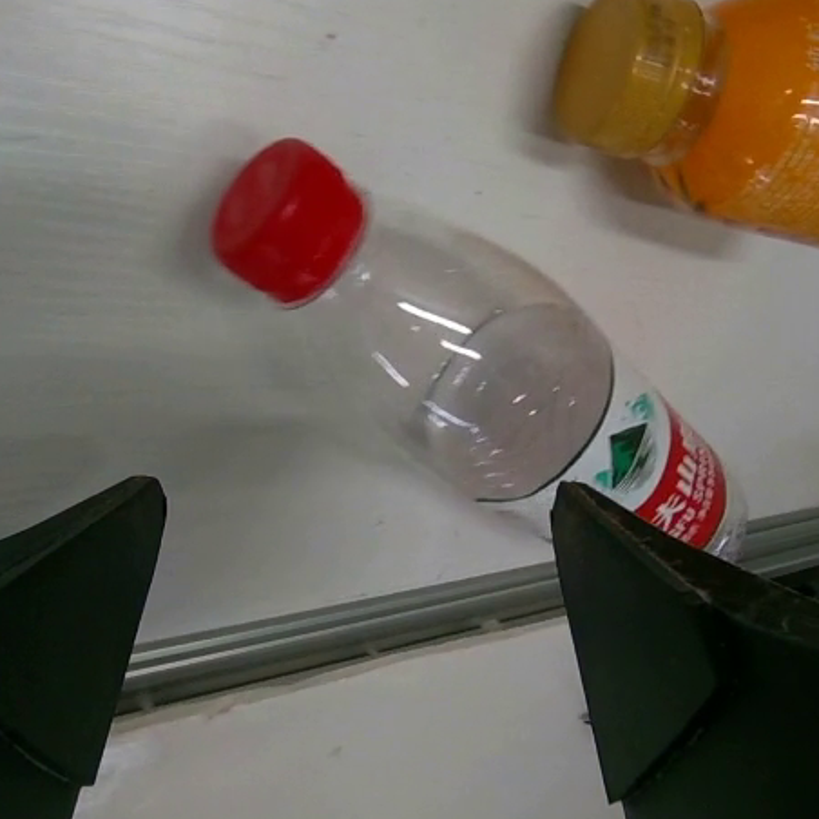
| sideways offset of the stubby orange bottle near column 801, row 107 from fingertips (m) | right: 0.110 |
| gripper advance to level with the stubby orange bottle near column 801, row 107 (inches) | 3.5 |
